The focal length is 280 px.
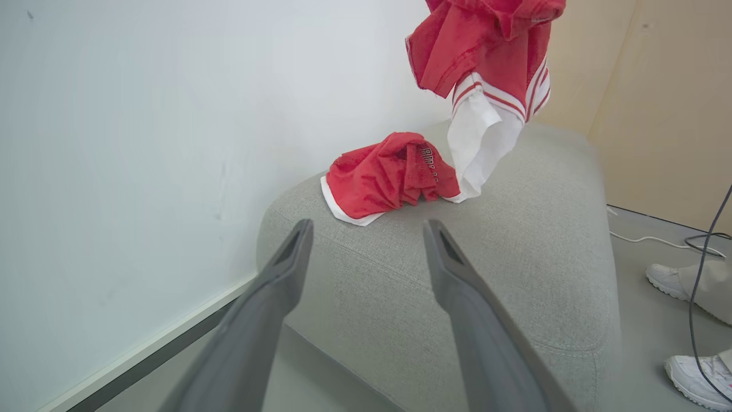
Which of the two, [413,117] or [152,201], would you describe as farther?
[413,117]

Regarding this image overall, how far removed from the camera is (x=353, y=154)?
1.608ft

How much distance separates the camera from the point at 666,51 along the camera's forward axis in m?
0.964

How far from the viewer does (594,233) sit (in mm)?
420

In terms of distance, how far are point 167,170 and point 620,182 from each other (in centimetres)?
166.8

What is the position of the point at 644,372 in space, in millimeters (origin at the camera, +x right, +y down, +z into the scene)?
(642, 363, 601)

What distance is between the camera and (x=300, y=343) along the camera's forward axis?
1.953ft

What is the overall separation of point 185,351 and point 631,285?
4.168 feet

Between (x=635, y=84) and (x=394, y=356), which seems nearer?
(x=394, y=356)

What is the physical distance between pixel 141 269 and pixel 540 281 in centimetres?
61.4

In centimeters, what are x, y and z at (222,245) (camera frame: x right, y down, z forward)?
(-31.1, 6.0, 57.7)

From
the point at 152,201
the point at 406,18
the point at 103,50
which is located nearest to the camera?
the point at 103,50

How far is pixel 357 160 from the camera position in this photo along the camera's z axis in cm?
48.6

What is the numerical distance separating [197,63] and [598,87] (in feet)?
4.800

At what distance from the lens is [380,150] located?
0.408 metres

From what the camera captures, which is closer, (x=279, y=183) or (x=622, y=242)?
(x=279, y=183)

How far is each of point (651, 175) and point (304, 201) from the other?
4.918 ft

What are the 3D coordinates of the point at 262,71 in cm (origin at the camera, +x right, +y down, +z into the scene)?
(-20.7, -28.3, 52.5)

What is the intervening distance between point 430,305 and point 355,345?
14.8 cm

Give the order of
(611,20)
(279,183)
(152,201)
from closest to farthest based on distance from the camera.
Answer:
1. (152,201)
2. (279,183)
3. (611,20)

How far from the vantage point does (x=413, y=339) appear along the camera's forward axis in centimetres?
34.6

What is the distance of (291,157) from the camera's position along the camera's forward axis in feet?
2.148

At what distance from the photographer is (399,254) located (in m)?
0.373
